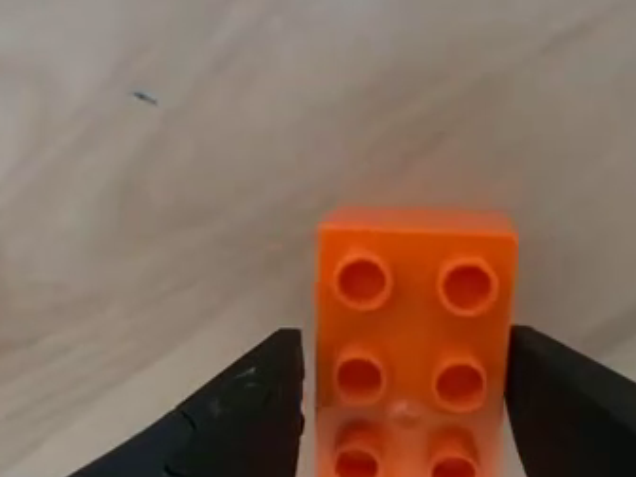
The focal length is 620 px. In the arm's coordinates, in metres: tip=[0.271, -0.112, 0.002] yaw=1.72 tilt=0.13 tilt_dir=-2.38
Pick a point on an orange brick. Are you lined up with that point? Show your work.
Orange brick: at (415, 315)
Spot straight below the gripper: (398, 362)
Error right in the picture ≈ 0.003 m
Error up in the picture ≈ 0.012 m
Picture right, in the arm's axes = (cos(yaw), sin(yaw)) = (cos(1.72), sin(1.72)) = (-0.149, 0.989)
Picture up, in the arm's axes = (-sin(yaw), cos(yaw)) = (-0.989, -0.149)
Move = error right * picture right + error up * picture up = 0.003 * (-0.149, 0.989) + 0.012 * (-0.989, -0.149) = (-0.012, 0.001) m
Goal = tip + move = (0.271, -0.112) + (-0.012, 0.001) = (0.259, -0.111) m
Distance to move = sqrt((-0.012)^2 + 0.001^2) = 0.012 m
Lined up (within 0.02 m)? 0.012 < 0.02, so yes
